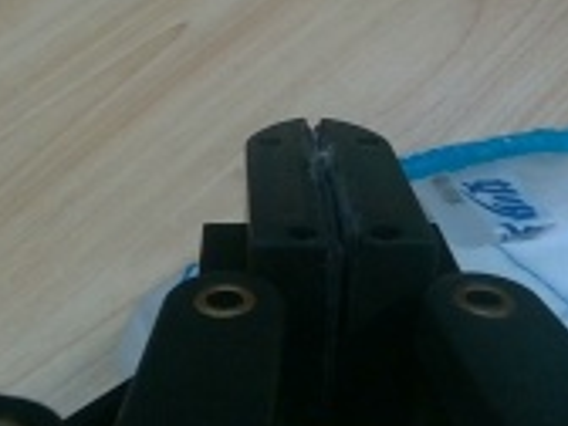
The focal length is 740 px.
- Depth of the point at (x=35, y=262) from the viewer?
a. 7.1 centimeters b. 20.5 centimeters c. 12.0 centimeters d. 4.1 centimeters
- b. 20.5 centimeters
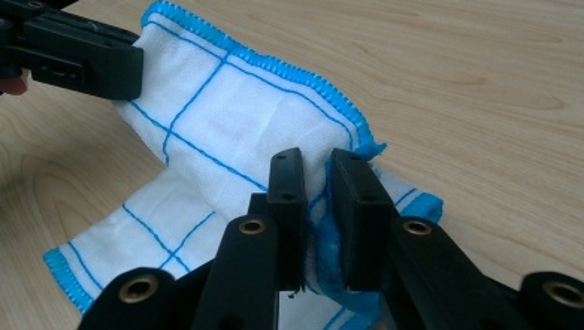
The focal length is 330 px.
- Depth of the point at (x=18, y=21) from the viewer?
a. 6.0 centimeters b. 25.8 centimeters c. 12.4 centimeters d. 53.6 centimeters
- c. 12.4 centimeters
